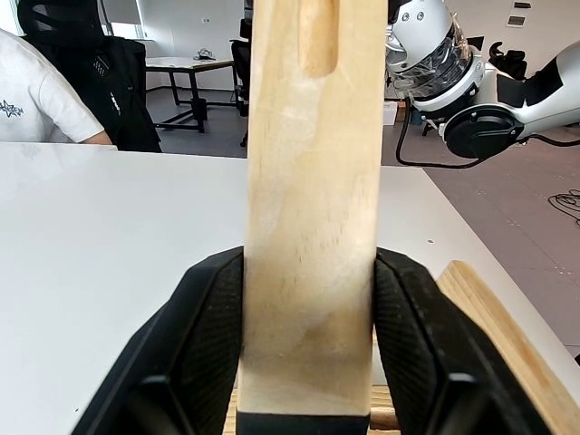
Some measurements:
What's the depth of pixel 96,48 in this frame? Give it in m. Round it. Somewhere near 0.95 meters.
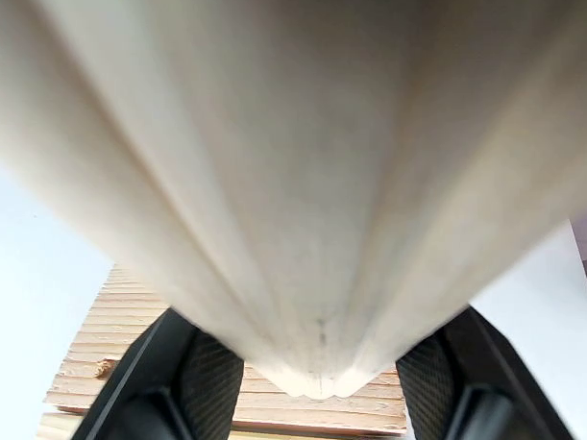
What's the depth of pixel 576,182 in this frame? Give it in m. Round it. Somewhere near 0.07 meters.
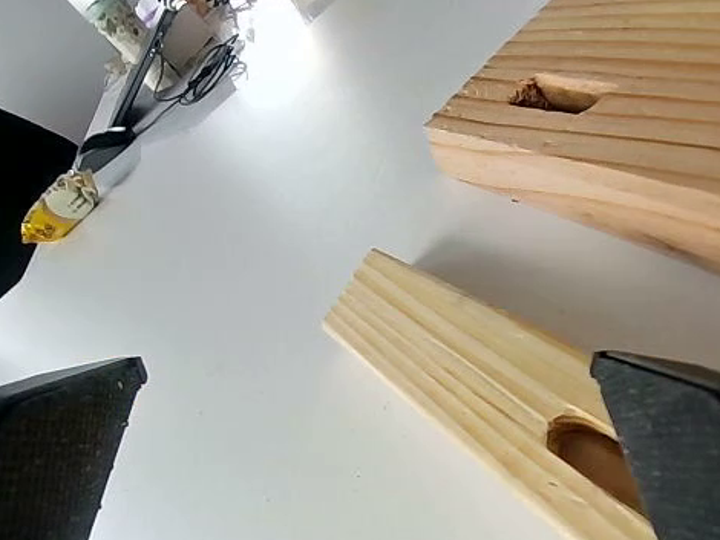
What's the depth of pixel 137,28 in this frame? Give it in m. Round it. Somewhere near 0.99 meters.
